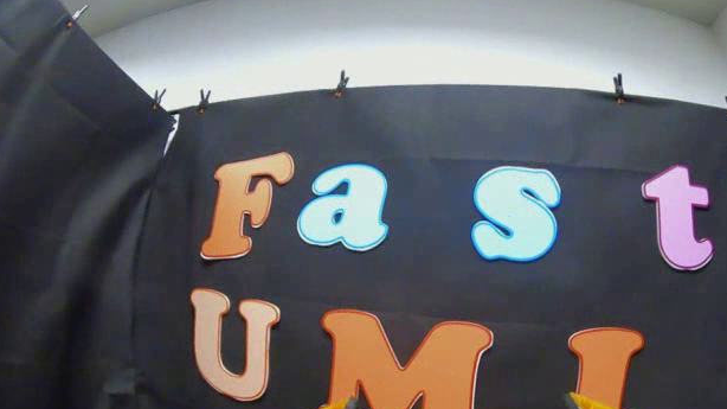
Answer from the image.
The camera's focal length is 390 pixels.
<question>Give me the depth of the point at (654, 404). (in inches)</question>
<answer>19.1</answer>
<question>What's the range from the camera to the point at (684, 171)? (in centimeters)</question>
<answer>71.7</answer>
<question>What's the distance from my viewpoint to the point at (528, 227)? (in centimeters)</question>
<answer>74.3</answer>
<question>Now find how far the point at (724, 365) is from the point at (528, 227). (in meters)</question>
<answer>0.568</answer>
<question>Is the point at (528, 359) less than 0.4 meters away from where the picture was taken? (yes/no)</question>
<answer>no</answer>
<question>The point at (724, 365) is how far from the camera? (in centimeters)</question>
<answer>46.5</answer>
